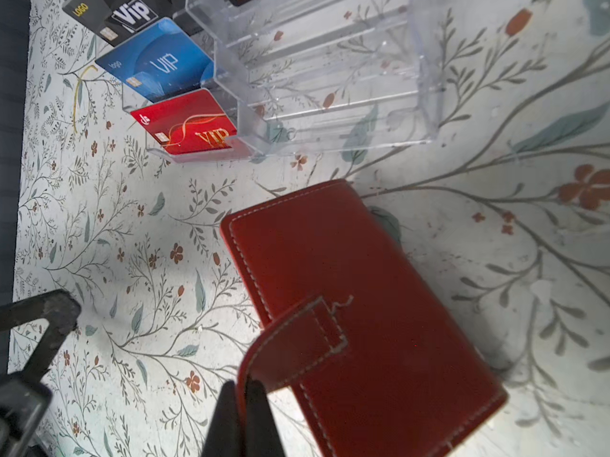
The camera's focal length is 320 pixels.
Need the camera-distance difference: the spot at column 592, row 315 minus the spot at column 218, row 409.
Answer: 5.9 centimetres
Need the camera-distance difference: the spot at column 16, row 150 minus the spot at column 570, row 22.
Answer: 36.6 centimetres
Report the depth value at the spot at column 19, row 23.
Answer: 50.1 centimetres
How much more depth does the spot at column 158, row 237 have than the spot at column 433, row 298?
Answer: 12.8 centimetres
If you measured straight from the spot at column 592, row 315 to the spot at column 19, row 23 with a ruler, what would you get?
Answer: 83.2 centimetres
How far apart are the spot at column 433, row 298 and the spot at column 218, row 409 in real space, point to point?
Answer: 9.8 centimetres
